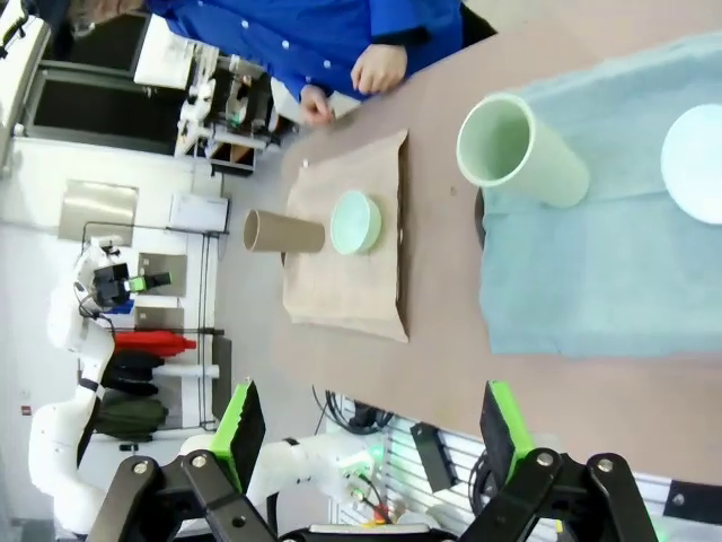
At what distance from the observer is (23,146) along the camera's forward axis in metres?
2.634

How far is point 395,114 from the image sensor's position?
0.709 metres

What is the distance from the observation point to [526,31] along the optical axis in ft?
1.600

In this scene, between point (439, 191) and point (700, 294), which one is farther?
point (439, 191)

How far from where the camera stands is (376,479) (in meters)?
0.893

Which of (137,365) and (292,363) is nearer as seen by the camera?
(292,363)

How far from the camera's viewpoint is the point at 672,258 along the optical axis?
340 mm

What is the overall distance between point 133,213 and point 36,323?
138.2cm

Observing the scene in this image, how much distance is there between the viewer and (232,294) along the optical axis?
370.0cm

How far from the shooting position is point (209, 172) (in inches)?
152.64

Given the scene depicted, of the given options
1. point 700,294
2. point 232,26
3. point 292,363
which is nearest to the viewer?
point 700,294

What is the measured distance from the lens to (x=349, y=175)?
797 mm

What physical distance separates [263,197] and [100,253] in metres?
2.568

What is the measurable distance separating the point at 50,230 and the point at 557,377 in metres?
3.914

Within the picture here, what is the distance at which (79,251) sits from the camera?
305.5 centimetres

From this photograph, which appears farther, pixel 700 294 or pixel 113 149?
pixel 113 149

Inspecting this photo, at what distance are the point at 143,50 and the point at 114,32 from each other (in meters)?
1.650

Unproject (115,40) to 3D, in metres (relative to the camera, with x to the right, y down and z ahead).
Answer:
(-2.552, -2.455, 3.109)

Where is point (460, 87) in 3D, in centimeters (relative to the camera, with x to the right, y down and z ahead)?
(15.0, -30.5, 58.8)

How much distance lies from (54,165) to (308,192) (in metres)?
3.426

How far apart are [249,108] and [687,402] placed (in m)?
2.932

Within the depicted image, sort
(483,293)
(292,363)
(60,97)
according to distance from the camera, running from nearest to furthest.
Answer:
(483,293) → (292,363) → (60,97)

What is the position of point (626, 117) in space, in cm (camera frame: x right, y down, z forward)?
(29.8, -18.6, 37.6)
